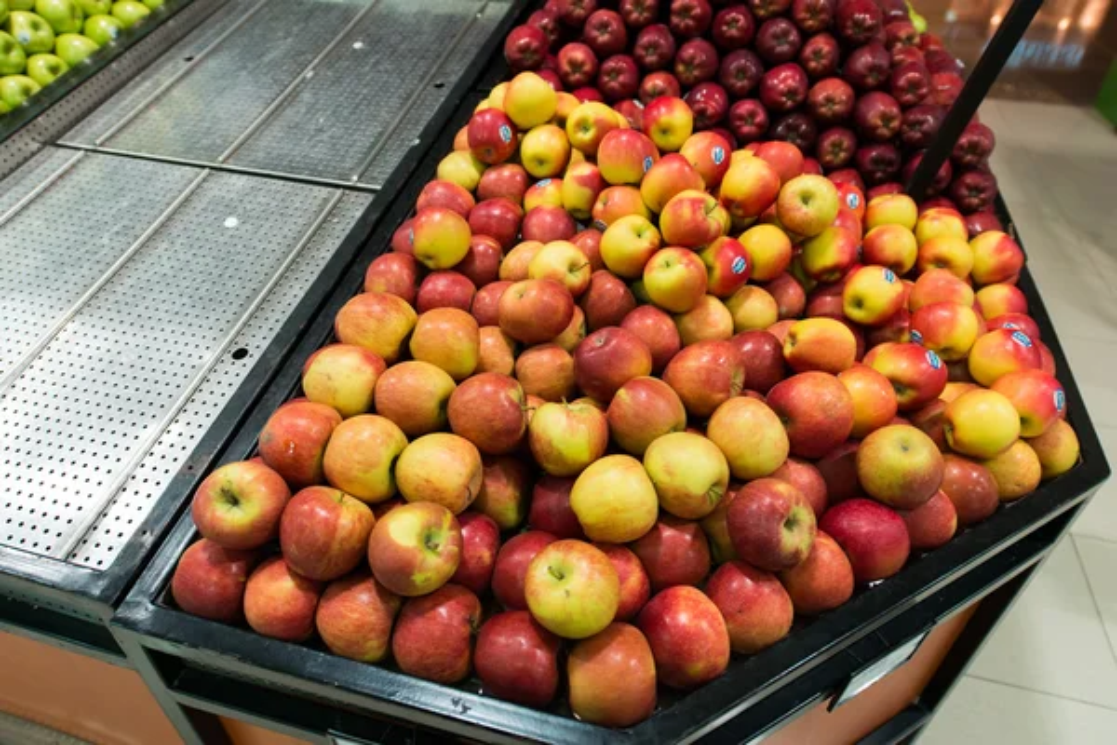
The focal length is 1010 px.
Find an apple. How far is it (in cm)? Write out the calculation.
Position in the image: (613, 677)
Opposite edges: (607, 725), (619, 624)
Span in the image = sqrt((619 - 607)^2 + (725 - 624)^2) = 102 px
Physical span ≈ 7.2 cm
Distance = focal length * physical span / span in the image = 1010 * 7.2 / 102 = 71.3 cm
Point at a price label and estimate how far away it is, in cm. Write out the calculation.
Position in the image: (877, 671)
Opposite edges: (829, 706), (929, 632)
Span in the image = sqrt((929 - 829)^2 + (706 - 632)^2) = 124 px
Physical span ≈ 10.6 cm
Distance = focal length * physical span / span in the image = 1010 * 10.6 / 124 = 86.3 cm
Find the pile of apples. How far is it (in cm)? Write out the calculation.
Position in the image: (626, 416)
Opposite edges: (187, 550), (1021, 304)
Span in the image = sqrt((1021 - 187)^2 + (550 - 304)^2) = 870 px
Physical span ≈ 72.8 cm
Distance = focal length * physical span / span in the image = 1010 * 72.8 / 870 = 84.5 cm
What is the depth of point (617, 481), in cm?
77.2
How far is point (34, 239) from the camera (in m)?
1.145
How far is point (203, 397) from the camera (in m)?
0.963
